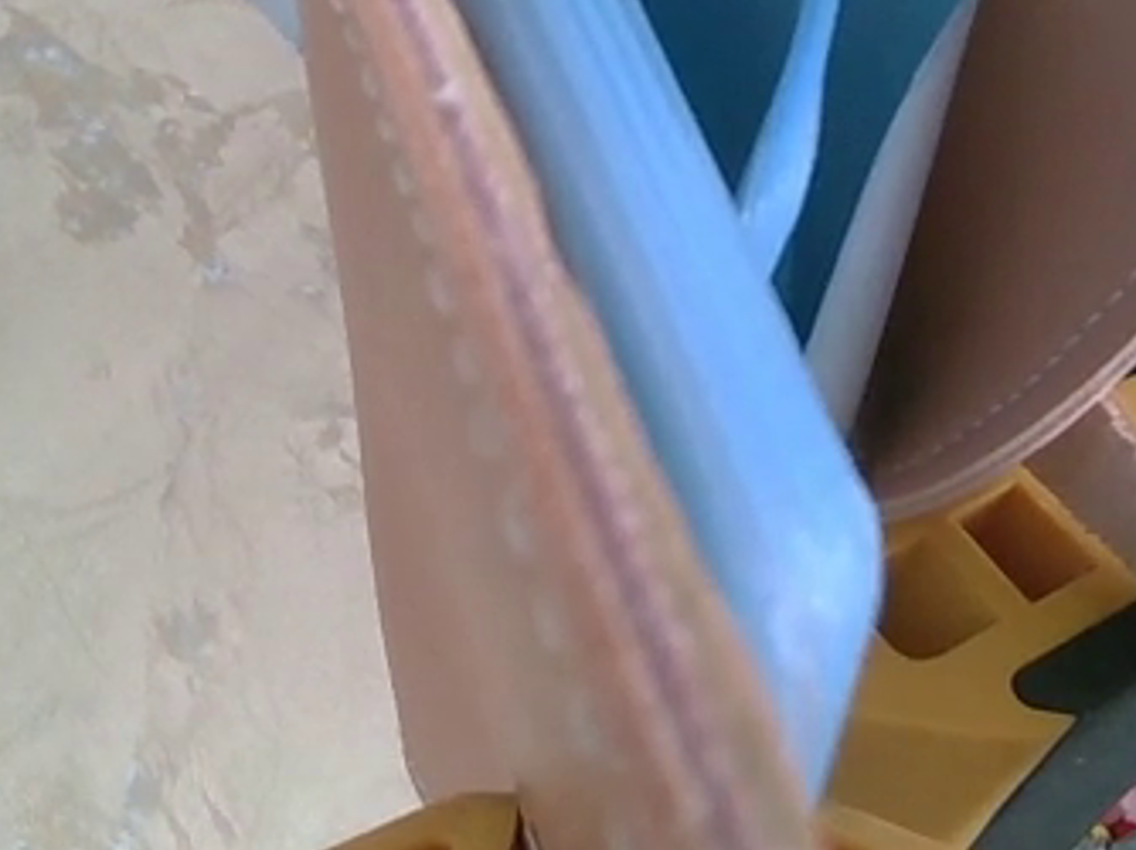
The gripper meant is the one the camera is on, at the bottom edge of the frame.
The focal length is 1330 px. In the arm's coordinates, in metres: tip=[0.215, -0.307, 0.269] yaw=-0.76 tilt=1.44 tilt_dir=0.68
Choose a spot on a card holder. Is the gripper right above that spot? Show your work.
Card holder: at (542, 232)
Going straight down, the gripper lands: below the picture
Error right in the picture: about -0.037 m
Error up in the picture: about 0.004 m
Picture right, in the arm's axes = (cos(yaw), sin(yaw)) = (cos(-0.76), sin(-0.76)) = (0.725, -0.689)
Picture up, in the arm's axes = (-sin(yaw), cos(yaw)) = (0.689, 0.725)
Move = error right * picture right + error up * picture up = -0.037 * (0.725, -0.689) + 0.004 * (0.689, 0.725) = (-0.024, 0.028) m
New position = tip + move = (0.215, -0.307) + (-0.024, 0.028) = (0.191, -0.279) m
Distance to move = sqrt((-0.024)^2 + 0.028^2) = 0.037 m
Lined up (within 0.02 m)? 0.037 >= 0.02, so no
